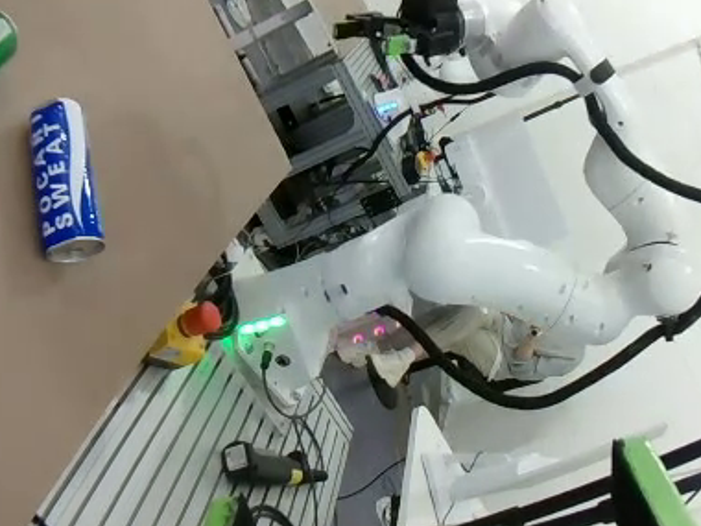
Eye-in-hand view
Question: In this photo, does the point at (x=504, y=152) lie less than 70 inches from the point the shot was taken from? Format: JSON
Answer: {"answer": false}

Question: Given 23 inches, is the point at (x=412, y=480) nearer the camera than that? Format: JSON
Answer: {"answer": false}

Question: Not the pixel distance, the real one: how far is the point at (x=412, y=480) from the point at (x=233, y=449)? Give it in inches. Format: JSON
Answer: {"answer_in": 17.1}

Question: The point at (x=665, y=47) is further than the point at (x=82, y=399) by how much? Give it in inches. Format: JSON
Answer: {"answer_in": 129.3}

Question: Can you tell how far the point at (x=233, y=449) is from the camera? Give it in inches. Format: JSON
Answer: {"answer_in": 34.1}

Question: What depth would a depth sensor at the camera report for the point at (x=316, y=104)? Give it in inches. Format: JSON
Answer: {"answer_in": 116.4}

